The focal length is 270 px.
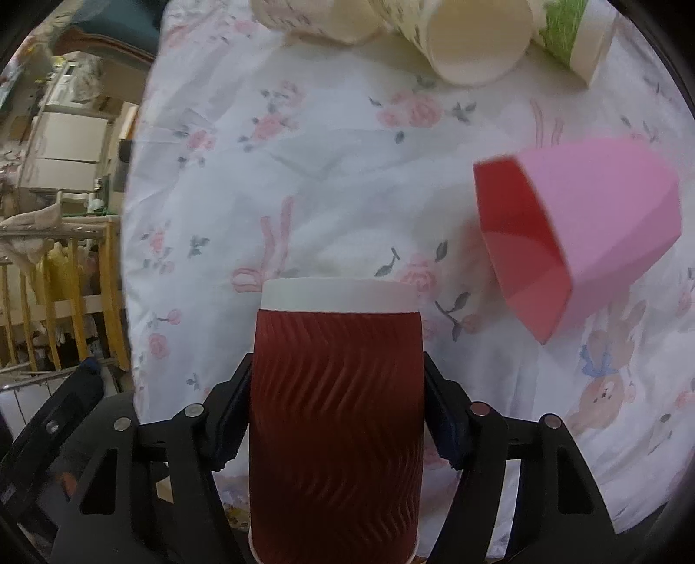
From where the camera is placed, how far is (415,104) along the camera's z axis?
111 mm

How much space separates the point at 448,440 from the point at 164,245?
0.219 metres

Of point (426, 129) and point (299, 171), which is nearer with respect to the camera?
point (426, 129)

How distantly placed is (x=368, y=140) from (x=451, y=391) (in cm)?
12.2

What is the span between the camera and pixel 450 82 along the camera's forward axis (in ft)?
0.332

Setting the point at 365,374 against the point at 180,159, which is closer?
the point at 365,374

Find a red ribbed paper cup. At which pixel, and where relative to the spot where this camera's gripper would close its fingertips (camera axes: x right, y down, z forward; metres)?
[336, 416], offset (-0.001, 0.000, -0.059)

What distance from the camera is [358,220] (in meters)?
0.130

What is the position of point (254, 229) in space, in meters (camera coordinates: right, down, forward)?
(-0.049, -0.035, 0.151)

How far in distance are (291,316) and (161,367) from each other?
17.0cm

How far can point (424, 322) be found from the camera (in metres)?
0.122

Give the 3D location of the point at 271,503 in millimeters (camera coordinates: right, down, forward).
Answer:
(-22, 73, 67)

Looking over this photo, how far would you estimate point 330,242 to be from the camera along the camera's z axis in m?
0.136

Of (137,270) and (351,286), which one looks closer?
(351,286)

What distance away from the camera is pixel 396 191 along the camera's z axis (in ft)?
0.397

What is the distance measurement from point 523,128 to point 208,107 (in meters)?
0.224

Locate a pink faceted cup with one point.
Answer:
(582,234)

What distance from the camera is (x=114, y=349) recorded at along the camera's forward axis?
40.78 inches

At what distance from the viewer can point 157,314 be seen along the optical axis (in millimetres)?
176
